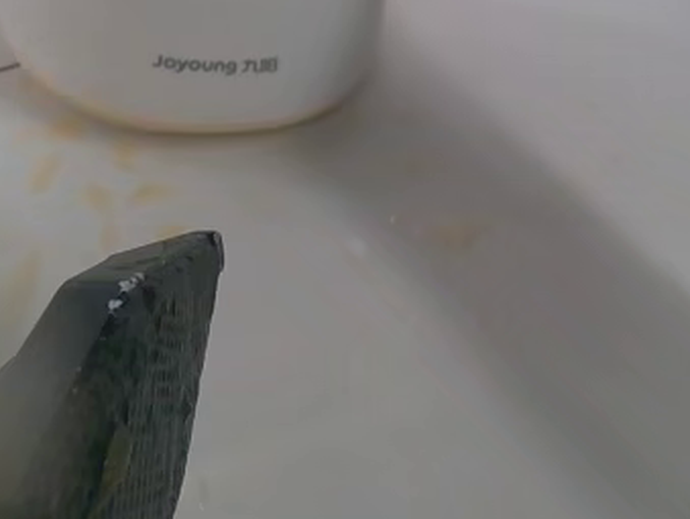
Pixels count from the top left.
Camera-to-spot at (x=391, y=269) range? 238 millimetres
How far away does the spot at (x=310, y=188) sit from the point where this was shot? 255 millimetres
Find the depth of the spot at (x=489, y=367). 217 millimetres
Identify the one closer to the camera: the spot at (x=86, y=106) or the spot at (x=53, y=310). The spot at (x=53, y=310)
From the camera, how far is the spot at (x=153, y=363)? 79 millimetres
Work out how far the spot at (x=19, y=243) is from the camera's viewpoint. 223 millimetres
